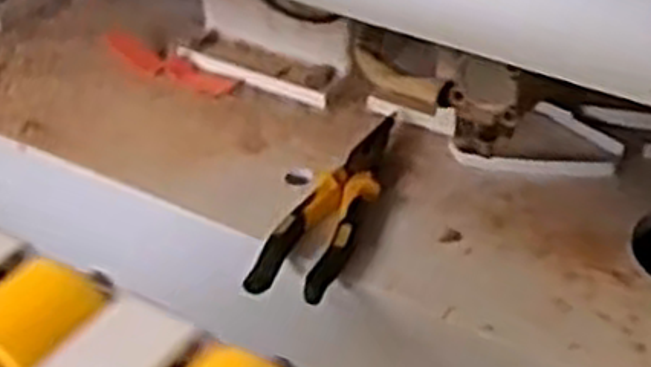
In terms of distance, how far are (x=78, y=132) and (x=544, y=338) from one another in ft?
1.323

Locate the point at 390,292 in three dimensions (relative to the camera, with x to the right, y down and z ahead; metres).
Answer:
(0.041, 0.068, 0.684)

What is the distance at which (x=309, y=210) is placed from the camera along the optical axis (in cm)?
73.0

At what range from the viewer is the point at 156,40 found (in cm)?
95.5

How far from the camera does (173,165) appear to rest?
0.808 meters

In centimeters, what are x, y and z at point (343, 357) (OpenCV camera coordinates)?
(1.1, 10.2, 64.6)

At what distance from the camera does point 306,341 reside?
2.162 ft

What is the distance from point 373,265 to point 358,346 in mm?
69

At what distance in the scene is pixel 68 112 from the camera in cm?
87.5

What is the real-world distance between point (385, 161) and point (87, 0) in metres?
0.377

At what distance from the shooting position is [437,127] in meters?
0.817

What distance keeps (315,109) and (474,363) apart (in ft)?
0.925

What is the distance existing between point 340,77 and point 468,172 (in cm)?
14.7

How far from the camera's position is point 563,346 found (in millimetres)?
642

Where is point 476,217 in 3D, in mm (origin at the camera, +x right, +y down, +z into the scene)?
(104, 24, 739)

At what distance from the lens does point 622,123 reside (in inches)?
31.56

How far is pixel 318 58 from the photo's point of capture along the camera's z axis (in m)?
0.881

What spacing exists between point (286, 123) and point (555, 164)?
0.209m
